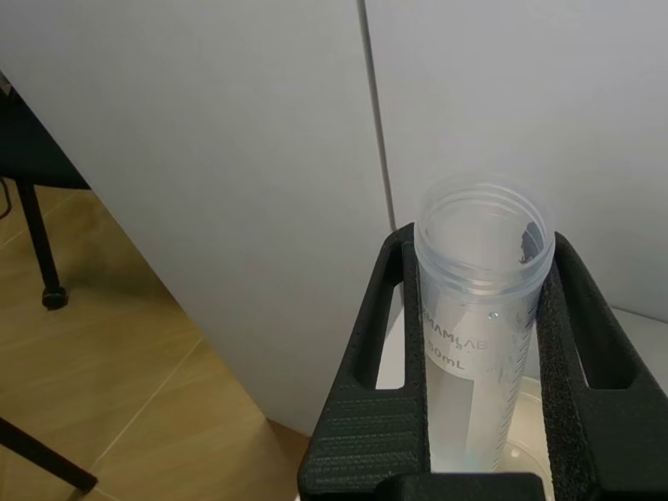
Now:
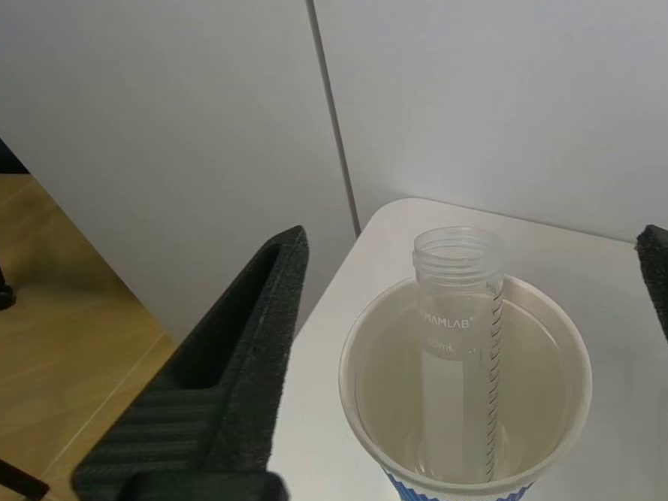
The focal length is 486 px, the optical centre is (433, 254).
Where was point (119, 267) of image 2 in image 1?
[171, 285]
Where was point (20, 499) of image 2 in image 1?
[71, 489]
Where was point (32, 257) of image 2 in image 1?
[83, 259]
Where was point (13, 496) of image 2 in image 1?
[66, 486]
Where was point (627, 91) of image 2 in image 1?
[649, 204]
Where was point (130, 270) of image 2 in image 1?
[182, 289]
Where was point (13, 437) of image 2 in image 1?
[65, 431]
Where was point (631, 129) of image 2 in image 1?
[652, 233]
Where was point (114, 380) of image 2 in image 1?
[156, 382]
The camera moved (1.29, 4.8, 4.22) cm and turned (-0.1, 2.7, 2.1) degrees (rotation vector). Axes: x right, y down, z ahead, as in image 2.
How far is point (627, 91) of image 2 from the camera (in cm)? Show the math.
In image 1: (649, 204)
Lens distortion: small
Corrected for the turn = (649, 204) rotated by (0.1, -2.7, -2.1) degrees = (620, 197)
Parallax in y = 197 - 91 = 106 px
Pixels from centre = 197 - 254 = -57 px
Depth = (focal length * move down - pixels from centre * move ahead) / parallax = (486 * 4.8 - (-57) * 4.22) / 106 = (2332.8 - (-240.54)) / 106 = 2573.34 / 106 = 24.3 cm
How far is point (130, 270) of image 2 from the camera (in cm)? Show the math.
In image 1: (182, 289)
Lens distortion: small
Corrected for the turn = (182, 289) rotated by (0.1, -2.7, -2.1) degrees = (154, 299)
Parallax in y = 299 - 270 = 29 px
Pixels from centre = 299 - 254 = 45 px
Depth = (focal length * move down - pixels from centre * move ahead) / parallax = (486 * 4.8 - 45 * 4.22) / 29 = (2332.8 - 189.9) / 29 = 2142.9 / 29 = 73.9 cm
